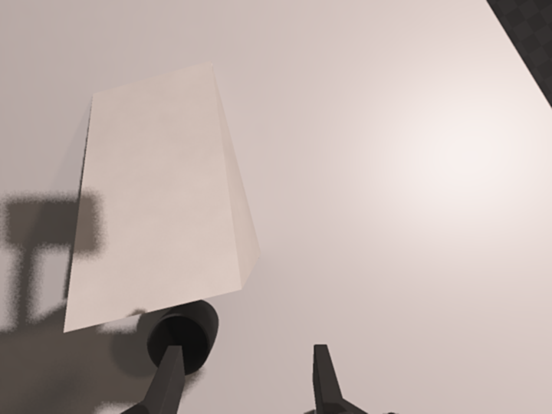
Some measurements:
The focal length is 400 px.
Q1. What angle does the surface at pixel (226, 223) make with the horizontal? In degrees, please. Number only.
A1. 36

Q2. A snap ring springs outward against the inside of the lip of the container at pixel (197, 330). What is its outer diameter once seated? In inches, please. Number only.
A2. 1.8

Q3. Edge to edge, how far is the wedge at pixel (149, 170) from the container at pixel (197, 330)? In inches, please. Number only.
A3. 0.8

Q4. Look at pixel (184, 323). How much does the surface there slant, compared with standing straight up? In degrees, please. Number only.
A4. 90

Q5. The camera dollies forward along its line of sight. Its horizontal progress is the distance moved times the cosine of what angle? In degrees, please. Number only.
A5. 86

